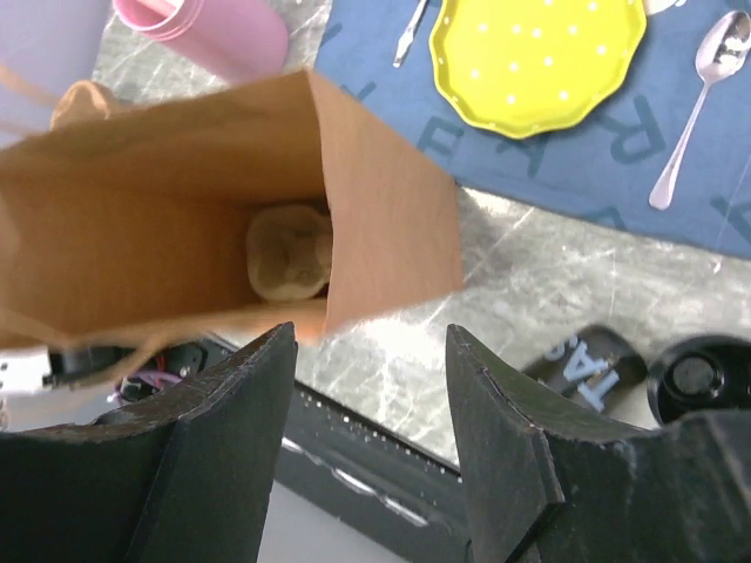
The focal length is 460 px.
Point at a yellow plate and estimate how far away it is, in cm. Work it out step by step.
Position in the image: (522, 67)
Edge pixels: (433, 69), (627, 69)
Span in the image = 627 - 433 = 194 px
True span ≈ 18.1 cm
Depth = focal length * true span / span in the image = 460 * 18.1 / 194 = 42.9 cm
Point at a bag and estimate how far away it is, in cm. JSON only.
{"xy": [162, 272], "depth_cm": 42.0}
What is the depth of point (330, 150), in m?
0.21
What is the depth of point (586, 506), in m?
0.05
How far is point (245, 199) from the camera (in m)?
0.47
